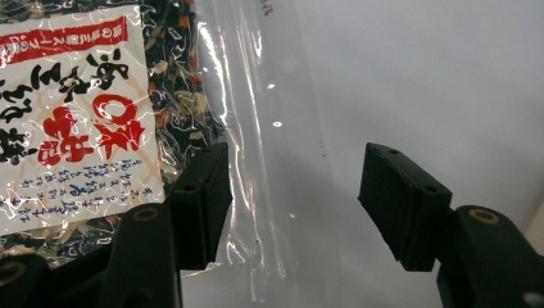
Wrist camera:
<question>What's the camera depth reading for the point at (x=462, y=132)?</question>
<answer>roughly 5.4 inches</answer>
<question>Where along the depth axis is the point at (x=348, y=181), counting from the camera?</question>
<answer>roughly 5.4 inches</answer>
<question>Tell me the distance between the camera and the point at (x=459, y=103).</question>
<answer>roughly 5.5 inches</answer>
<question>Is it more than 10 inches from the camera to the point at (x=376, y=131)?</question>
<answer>no</answer>
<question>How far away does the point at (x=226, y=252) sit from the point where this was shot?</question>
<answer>roughly 5.3 inches</answer>
